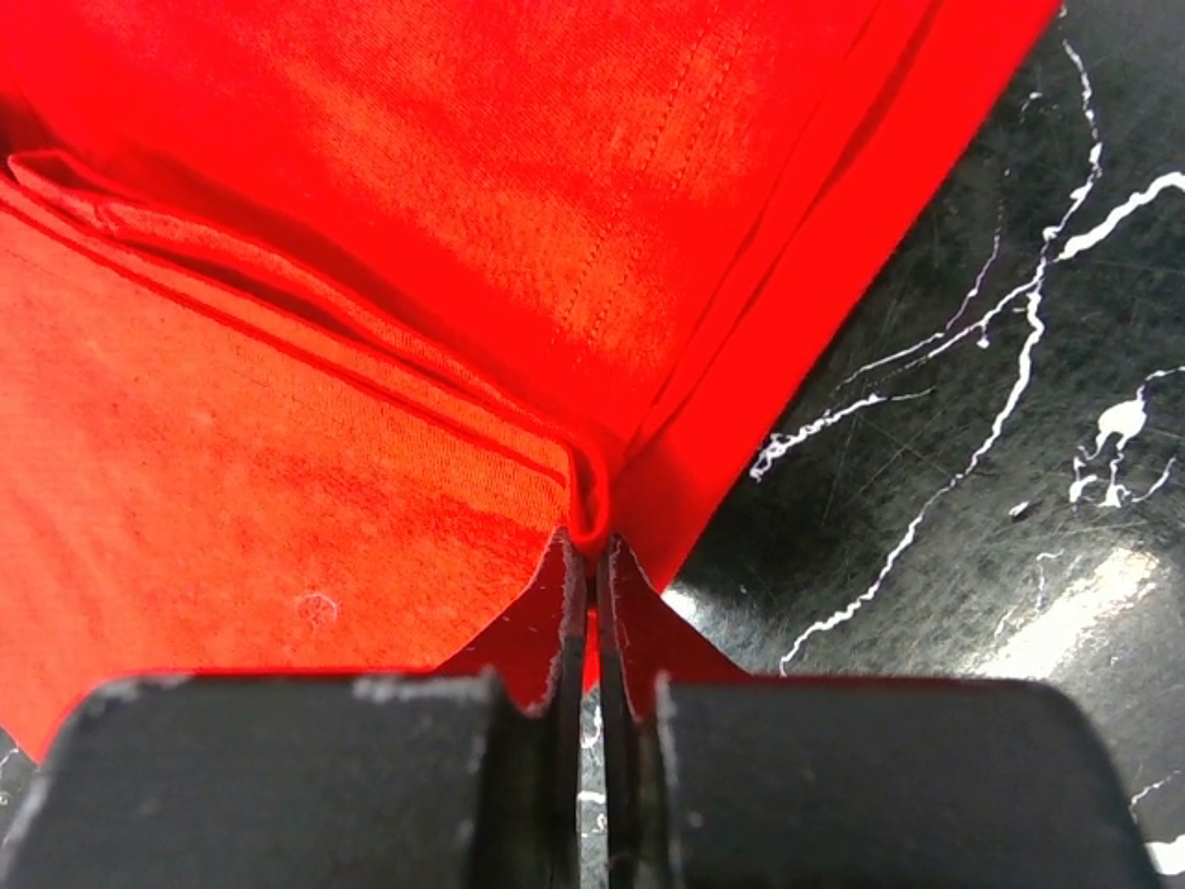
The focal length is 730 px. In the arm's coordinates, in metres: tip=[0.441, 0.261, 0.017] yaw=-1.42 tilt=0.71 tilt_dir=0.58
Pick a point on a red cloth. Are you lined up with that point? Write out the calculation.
Red cloth: pixel (384, 291)
Spot straight below the gripper: (595, 542)
Gap right in the image ≈ -0.045 m
Gap up in the image ≈ 0.052 m
Image right, in the arm's axes = (cos(yaw), sin(yaw)) = (cos(-1.42), sin(-1.42)) = (0.150, -0.989)
Image up, in the arm's axes = (-sin(yaw), cos(yaw)) = (0.989, 0.150)
Move = gap right * image right + gap up * image up = -0.045 * (0.150, -0.989) + 0.052 * (0.989, 0.150) = (0.045, 0.052) m
New position = tip + move = (0.441, 0.261) + (0.045, 0.052) = (0.486, 0.313) m
Length of the move = sqrt(0.045^2 + 0.052^2) = 0.069 m
Lined up (within 0.02 m)? 0.069 >= 0.02, so no
